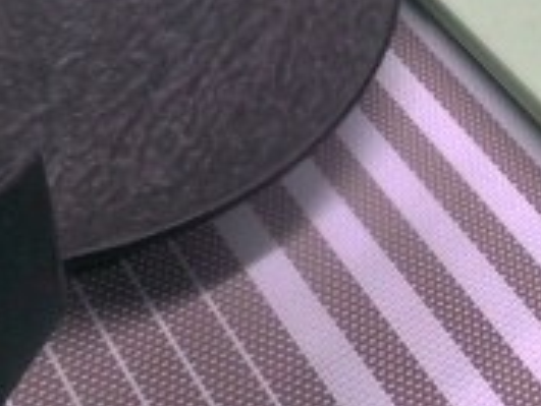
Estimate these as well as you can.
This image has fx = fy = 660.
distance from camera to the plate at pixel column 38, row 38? Somewhere near 7.7 inches.
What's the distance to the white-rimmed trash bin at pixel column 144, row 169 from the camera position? I don't see the white-rimmed trash bin anywhere in the frame.
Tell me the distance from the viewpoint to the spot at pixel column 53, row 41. Approximately 7.7 inches.
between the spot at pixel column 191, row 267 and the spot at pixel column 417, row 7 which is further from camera It's the spot at pixel column 417, row 7.
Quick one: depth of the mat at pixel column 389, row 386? 6.2 inches.
